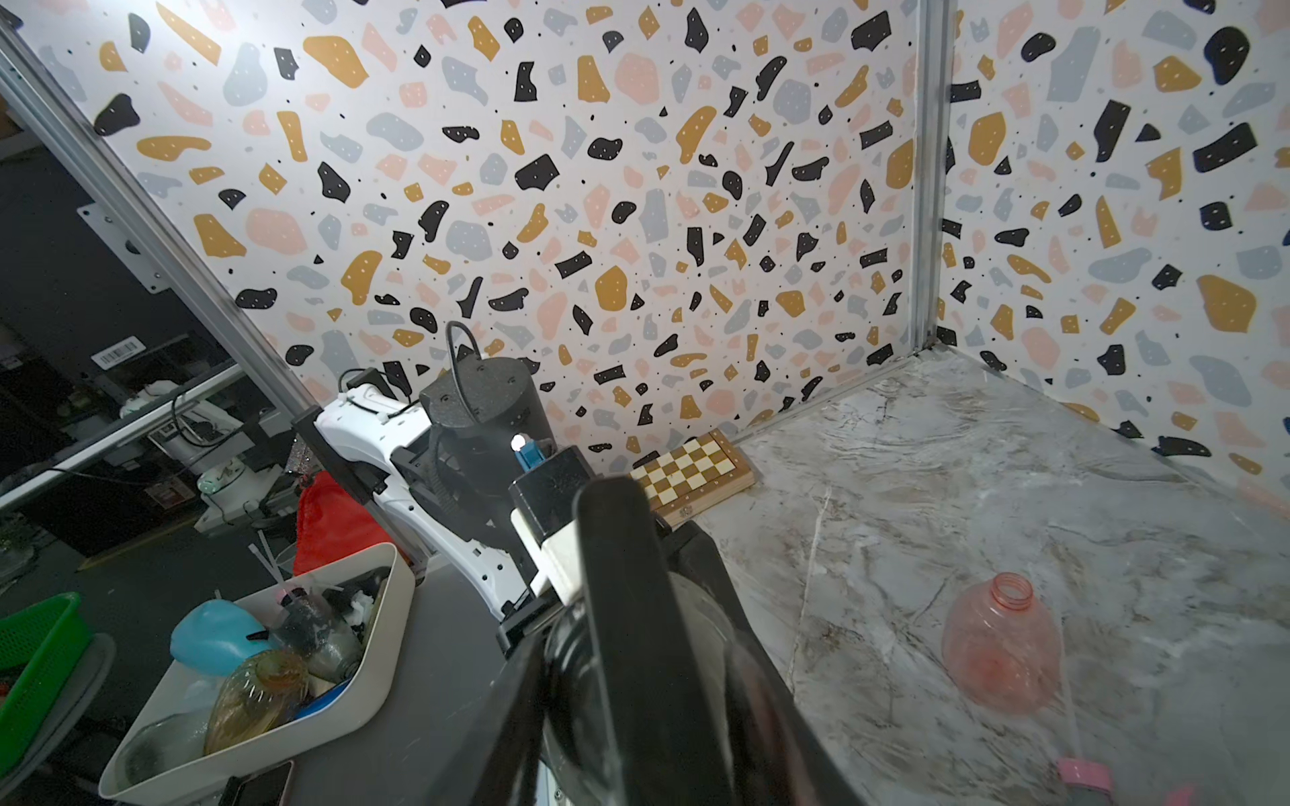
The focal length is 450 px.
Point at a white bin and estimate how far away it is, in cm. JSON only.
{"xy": [333, 723], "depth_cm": 57.1}
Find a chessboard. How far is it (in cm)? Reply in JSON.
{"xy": [696, 474], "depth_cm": 73.4}
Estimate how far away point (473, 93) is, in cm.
56.6
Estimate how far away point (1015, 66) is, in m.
0.569
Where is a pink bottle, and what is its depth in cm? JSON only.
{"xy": [1001, 642], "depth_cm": 38.5}
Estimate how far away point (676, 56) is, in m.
0.599
